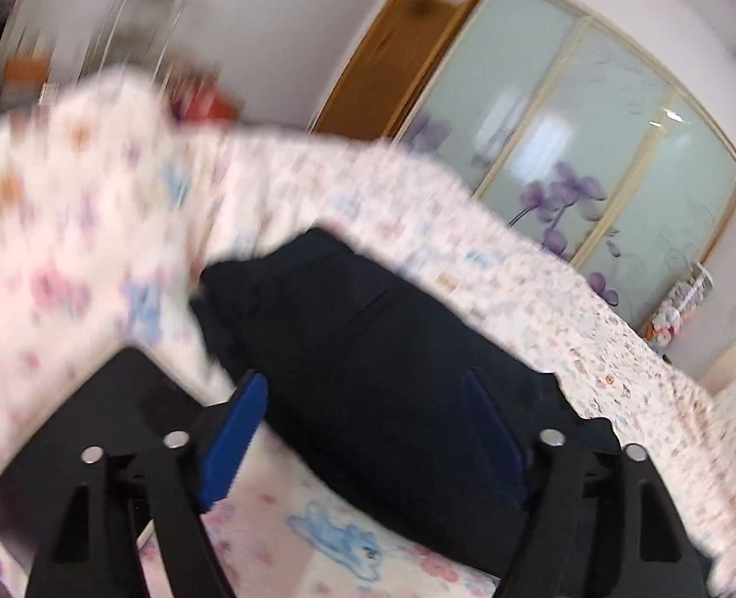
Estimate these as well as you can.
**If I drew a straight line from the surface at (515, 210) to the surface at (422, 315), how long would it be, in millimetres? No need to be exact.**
Estimated: 2051 mm.

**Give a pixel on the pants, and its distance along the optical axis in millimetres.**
(366, 349), 220 mm

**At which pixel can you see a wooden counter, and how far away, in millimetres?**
I don't see any wooden counter in this image.

